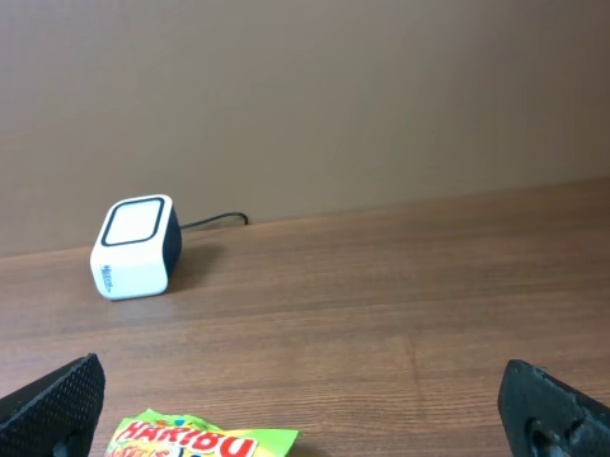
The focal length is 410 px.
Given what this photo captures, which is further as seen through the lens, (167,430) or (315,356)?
(315,356)

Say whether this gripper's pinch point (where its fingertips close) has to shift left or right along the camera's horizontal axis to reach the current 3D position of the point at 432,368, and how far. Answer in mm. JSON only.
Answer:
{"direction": "right", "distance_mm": 103}

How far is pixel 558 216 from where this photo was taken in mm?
526

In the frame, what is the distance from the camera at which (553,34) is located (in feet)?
1.721

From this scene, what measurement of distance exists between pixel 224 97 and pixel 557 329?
0.471 m

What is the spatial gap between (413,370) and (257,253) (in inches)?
11.13

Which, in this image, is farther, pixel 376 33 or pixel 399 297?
pixel 376 33

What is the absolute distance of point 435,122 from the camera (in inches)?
22.68

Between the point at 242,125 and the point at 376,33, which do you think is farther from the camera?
the point at 242,125

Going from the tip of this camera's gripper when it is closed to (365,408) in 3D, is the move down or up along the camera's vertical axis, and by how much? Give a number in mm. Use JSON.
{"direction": "down", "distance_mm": 99}

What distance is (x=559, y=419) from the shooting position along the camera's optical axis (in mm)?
73

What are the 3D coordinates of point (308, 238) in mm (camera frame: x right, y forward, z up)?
(4, 574, -13)

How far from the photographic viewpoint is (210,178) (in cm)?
61.8

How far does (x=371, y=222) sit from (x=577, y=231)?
24.8cm

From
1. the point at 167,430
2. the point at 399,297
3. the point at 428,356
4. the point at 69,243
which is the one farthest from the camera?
the point at 69,243

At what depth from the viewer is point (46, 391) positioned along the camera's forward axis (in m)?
0.074

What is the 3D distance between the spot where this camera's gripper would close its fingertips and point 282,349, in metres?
0.293

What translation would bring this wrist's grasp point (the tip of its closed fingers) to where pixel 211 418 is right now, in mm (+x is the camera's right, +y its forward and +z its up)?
(-72, 224, -113)

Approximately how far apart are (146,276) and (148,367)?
0.133 metres

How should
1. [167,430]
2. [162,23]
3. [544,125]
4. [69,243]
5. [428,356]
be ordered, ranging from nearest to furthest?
[167,430] → [428,356] → [162,23] → [544,125] → [69,243]

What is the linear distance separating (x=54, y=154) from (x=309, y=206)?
38.7cm

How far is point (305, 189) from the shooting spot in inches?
24.55

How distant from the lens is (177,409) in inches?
13.08

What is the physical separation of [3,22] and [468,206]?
2.193 feet

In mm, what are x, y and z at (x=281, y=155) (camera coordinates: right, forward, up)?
(-34, 600, 106)

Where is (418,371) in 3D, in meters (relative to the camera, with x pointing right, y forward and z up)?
(0.091, 0.331, -0.115)

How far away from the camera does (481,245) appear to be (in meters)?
0.490
